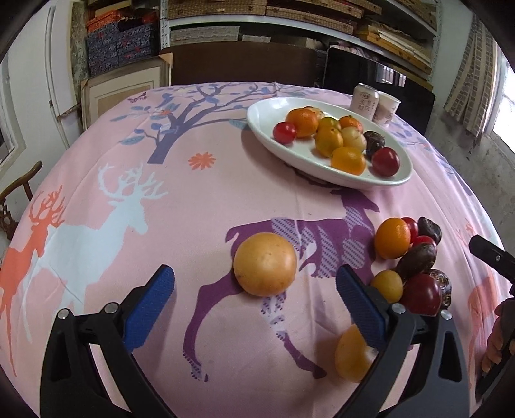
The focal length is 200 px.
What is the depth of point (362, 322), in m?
0.072
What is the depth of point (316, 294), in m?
0.131
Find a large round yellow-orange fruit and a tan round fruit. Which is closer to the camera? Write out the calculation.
Large round yellow-orange fruit: pixel (265, 258), depth ≈ 11.8 cm
Tan round fruit: pixel (354, 357), depth ≈ 7.8 cm
Comparison: 7.8 < 11.8
Answer: tan round fruit
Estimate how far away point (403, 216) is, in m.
0.191
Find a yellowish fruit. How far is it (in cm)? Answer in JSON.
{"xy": [387, 282], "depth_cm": 11.5}
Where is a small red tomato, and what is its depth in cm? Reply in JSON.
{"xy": [285, 131], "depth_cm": 23.1}
